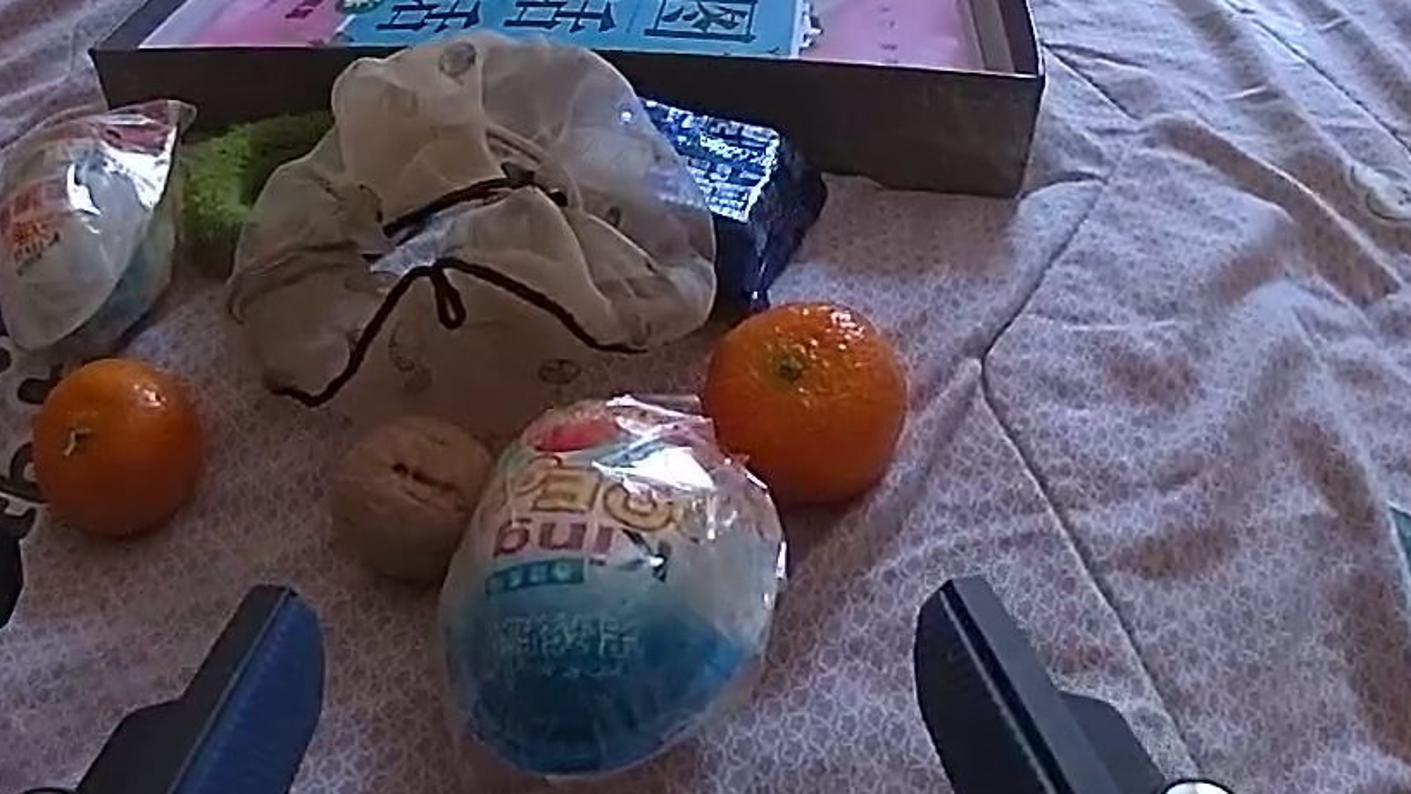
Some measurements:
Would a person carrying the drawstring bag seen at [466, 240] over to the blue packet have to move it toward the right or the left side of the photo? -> Right
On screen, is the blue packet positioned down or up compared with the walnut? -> Up
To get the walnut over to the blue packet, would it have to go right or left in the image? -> Right
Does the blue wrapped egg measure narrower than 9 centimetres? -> Yep
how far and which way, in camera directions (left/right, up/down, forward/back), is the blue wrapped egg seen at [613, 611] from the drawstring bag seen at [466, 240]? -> Right 2.8 centimetres, down 5.5 centimetres and back 5.0 centimetres
